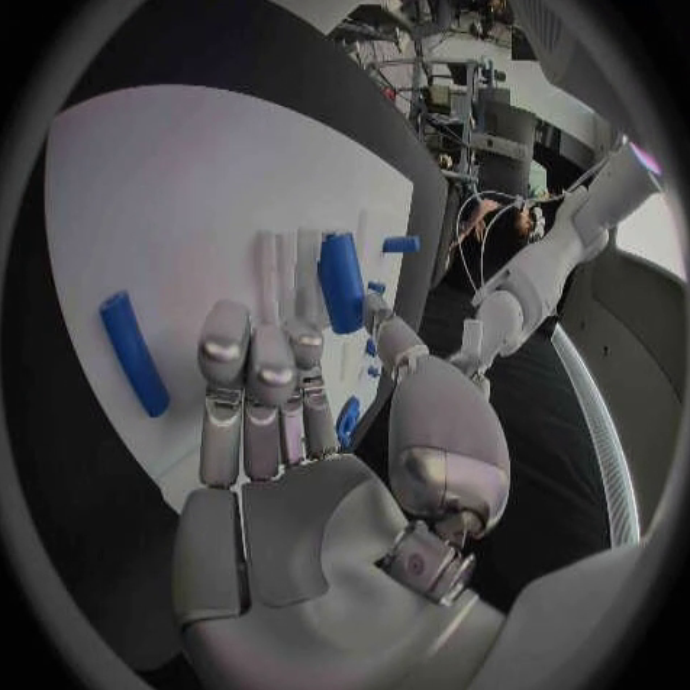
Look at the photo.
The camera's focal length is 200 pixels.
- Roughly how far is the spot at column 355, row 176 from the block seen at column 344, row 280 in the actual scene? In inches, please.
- Estimated: 3.6 in.
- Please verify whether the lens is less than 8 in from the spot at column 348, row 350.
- no
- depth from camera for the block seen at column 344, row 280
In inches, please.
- Roughly 5.3 in.
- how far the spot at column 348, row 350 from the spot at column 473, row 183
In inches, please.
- They're about 46.7 in apart.
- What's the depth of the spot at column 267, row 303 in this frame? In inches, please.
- Approximately 5.0 in.
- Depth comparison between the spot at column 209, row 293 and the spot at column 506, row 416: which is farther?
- The spot at column 506, row 416 lies farther out.
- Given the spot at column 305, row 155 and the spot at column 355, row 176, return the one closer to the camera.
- The spot at column 305, row 155, by the look of it.
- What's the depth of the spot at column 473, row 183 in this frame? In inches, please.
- Around 32.5 in.
